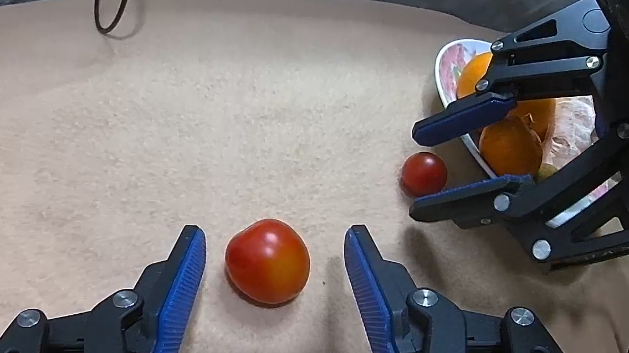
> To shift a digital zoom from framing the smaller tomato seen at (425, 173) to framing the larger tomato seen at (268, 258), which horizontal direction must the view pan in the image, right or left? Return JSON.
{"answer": "left"}
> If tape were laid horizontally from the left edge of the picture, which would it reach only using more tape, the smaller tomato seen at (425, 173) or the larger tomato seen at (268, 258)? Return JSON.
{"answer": "the smaller tomato"}
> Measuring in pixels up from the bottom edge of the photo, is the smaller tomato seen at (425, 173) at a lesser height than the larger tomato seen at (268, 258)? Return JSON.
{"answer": "no"}
